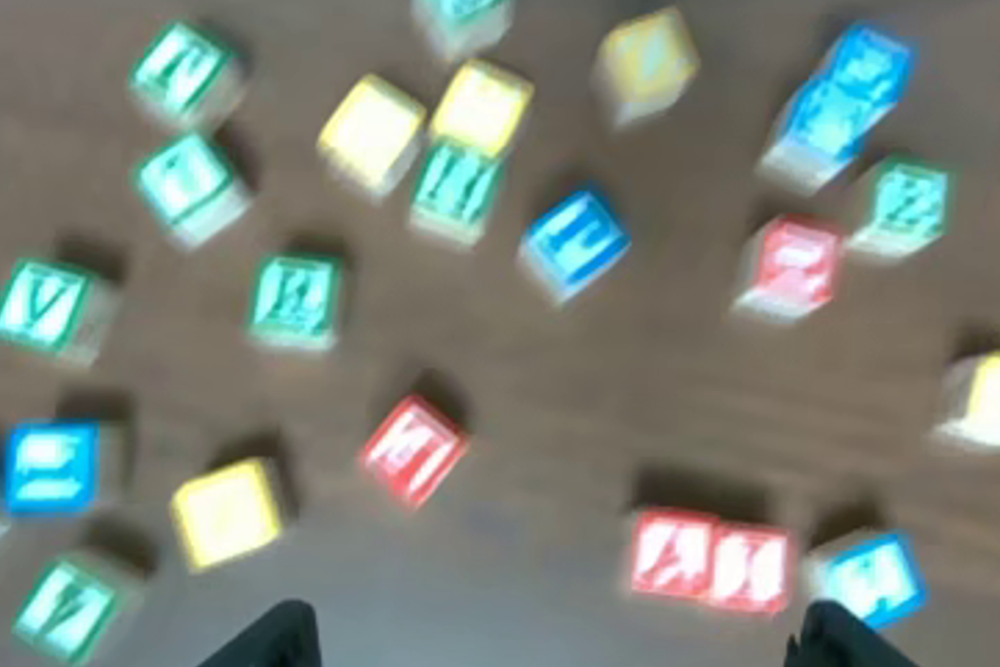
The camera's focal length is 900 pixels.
In image terms, the vertical direction the yellow-faced cube located at (367, 142) must move to reach the green cube located at (295, 311) is down.
The yellow-faced cube located at (367, 142) is offset from the yellow cube located at (477, 114), in the camera's directions, by 1.7 inches left, 0.5 inches down and 0.2 inches back.
The green cube located at (295, 311) sits, compared with the yellow cube located at (477, 114), to the left in the photo.
